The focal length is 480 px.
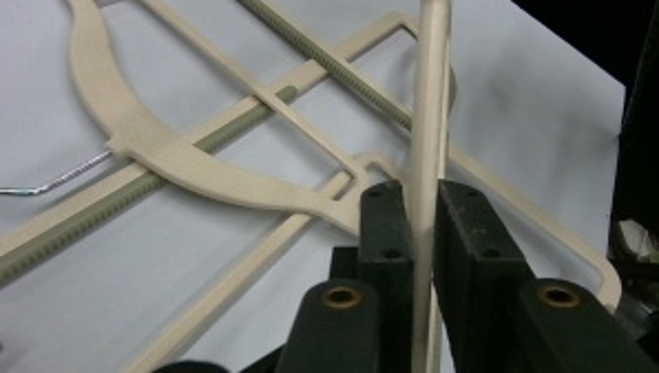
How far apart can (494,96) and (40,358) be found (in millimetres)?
293

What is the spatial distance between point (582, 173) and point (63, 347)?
31.5 centimetres

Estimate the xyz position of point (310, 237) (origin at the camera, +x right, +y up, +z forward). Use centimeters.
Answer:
(-0.7, -2.1, 20.2)

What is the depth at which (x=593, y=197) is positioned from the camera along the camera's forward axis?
312 millimetres

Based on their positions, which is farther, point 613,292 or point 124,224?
point 613,292

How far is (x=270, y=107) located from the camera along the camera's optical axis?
230 millimetres

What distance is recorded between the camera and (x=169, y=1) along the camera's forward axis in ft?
0.819

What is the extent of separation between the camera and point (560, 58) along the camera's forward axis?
0.417 m

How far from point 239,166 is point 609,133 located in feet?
1.049

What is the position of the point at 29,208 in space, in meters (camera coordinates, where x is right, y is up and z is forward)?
(-0.096, -0.007, 0.166)

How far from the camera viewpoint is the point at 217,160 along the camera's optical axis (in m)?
0.195

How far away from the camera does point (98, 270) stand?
16.3 cm

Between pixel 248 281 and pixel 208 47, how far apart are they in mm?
121

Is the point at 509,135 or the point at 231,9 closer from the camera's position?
the point at 231,9

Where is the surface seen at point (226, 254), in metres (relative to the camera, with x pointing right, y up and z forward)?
(-0.037, -0.025, 0.183)

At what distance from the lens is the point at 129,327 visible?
0.156 meters

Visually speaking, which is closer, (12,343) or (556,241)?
(12,343)

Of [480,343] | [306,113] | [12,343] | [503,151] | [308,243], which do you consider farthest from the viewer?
[503,151]

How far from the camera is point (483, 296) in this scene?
0.255 feet

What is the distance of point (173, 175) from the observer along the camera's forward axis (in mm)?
184

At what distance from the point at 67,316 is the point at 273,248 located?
0.068 metres

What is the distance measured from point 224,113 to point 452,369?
147mm

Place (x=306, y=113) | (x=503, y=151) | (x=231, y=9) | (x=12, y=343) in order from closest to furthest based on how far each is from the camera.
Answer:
(x=12, y=343), (x=306, y=113), (x=231, y=9), (x=503, y=151)
